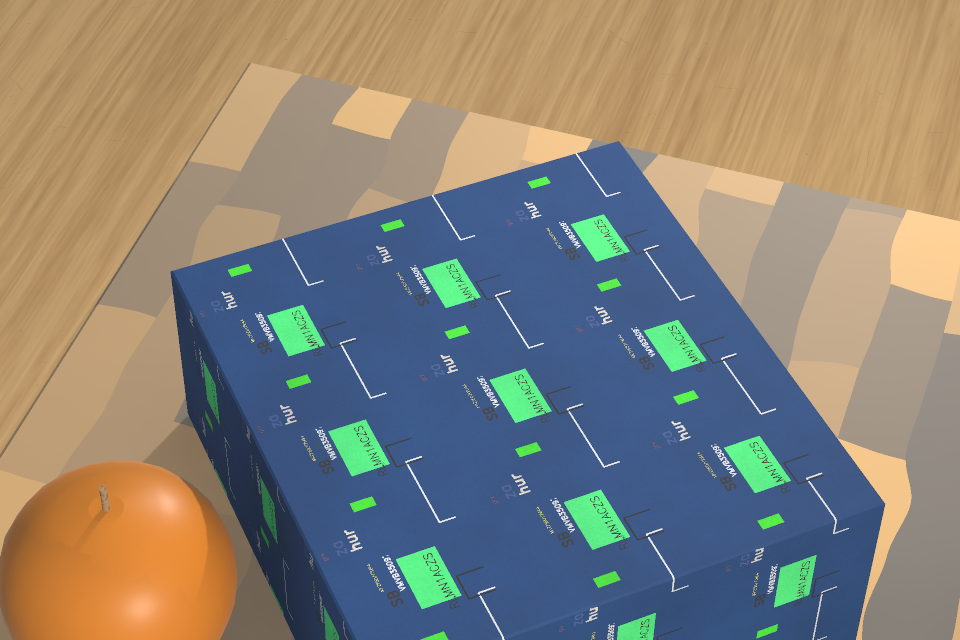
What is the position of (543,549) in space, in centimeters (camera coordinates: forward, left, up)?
(71.6, -2.0, -7.3)

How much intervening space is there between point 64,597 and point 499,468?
0.478 feet

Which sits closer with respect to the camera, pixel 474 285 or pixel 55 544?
pixel 55 544

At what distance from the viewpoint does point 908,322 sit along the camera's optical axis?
0.896 meters

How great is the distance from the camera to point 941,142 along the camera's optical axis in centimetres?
208.7

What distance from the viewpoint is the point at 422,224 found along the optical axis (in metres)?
0.820

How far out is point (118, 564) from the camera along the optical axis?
720 mm

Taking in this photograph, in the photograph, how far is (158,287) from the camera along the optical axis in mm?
905

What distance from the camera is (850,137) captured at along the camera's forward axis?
2091 mm

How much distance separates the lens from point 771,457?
0.744 metres

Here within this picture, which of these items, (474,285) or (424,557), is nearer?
(424,557)

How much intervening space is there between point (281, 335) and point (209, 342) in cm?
2.5

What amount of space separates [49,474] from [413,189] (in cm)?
20.6

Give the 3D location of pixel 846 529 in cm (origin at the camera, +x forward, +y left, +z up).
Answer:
(73.2, -11.9, -6.8)

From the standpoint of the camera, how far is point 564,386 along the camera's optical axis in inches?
30.11

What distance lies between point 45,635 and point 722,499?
22.2cm

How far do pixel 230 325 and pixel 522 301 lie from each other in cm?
10.2

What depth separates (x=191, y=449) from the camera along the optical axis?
845 mm

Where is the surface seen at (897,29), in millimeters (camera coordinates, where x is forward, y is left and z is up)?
(2203, -408, 284)

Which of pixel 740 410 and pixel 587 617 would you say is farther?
pixel 740 410

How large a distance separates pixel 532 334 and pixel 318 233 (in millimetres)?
91
